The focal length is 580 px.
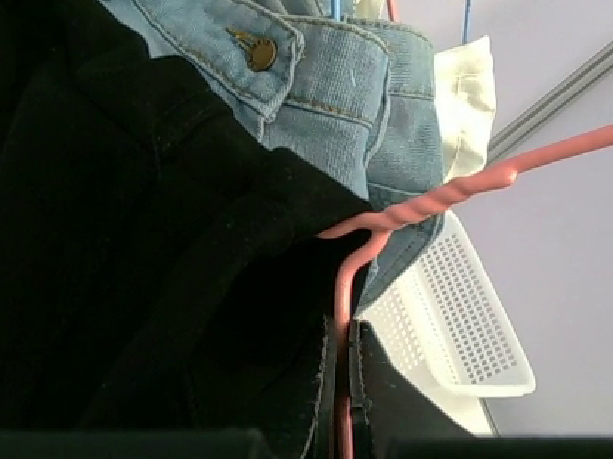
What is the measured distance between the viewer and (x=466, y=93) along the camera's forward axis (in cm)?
48.7

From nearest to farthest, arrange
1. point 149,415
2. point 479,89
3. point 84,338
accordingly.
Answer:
point 149,415 → point 84,338 → point 479,89

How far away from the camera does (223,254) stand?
144mm

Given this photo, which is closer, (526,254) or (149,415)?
(149,415)

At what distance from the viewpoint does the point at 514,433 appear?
930mm

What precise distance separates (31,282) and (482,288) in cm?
83.9

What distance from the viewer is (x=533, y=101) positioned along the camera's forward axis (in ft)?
3.311

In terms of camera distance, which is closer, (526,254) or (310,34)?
(310,34)

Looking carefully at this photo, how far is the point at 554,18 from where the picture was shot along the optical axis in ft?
2.825

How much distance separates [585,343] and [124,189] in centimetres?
88.9

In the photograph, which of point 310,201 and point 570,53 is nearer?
point 310,201

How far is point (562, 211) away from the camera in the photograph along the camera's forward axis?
3.144 feet

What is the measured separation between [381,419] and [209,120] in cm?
11.4

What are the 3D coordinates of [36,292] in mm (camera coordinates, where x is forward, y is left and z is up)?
(163, 74, -18)

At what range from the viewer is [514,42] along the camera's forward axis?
2.895ft

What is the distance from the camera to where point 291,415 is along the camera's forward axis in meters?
0.084

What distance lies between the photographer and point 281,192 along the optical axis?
153 millimetres

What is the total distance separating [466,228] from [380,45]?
0.872 meters

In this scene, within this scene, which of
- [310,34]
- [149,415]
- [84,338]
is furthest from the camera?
[310,34]

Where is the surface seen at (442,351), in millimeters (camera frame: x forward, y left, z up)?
(895, -217, -196)

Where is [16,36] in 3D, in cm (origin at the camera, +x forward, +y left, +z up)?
(20.1, 9.5, 6.4)

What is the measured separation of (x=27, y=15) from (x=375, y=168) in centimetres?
21.3

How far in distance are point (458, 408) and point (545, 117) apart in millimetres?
539
